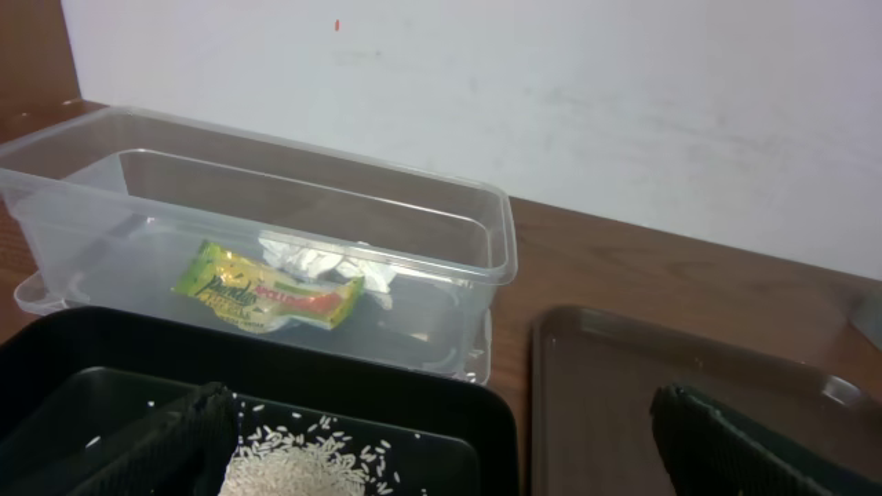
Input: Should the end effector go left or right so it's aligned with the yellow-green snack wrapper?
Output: Left.
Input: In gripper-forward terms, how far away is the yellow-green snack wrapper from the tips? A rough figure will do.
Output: 17 cm.
